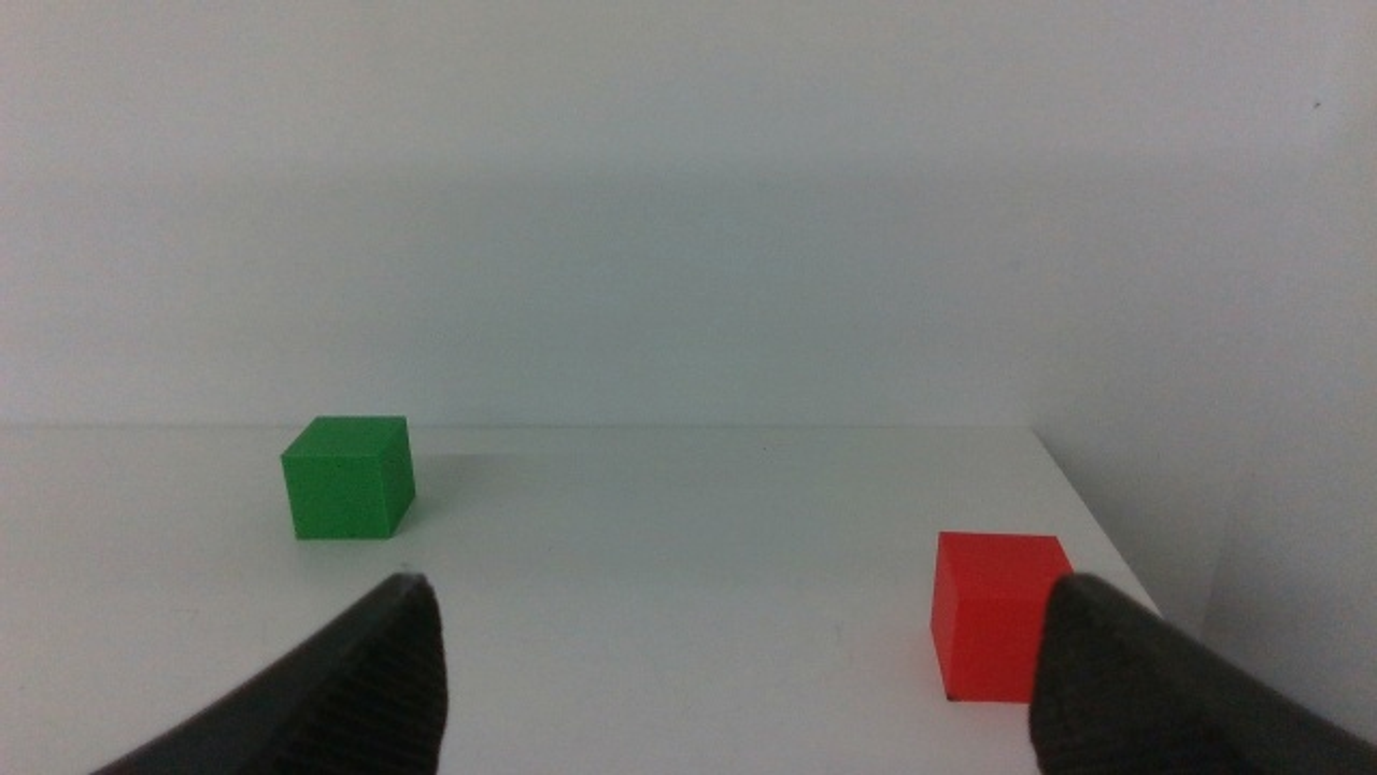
Tell me the width of the green cube near 347,474 in the real world.
1) 2.7 inches
2) 4.7 inches
Answer:
1
which is deeper the green cube near 347,474 or the red cube near 997,616
1) the green cube
2) the red cube
Answer:
1
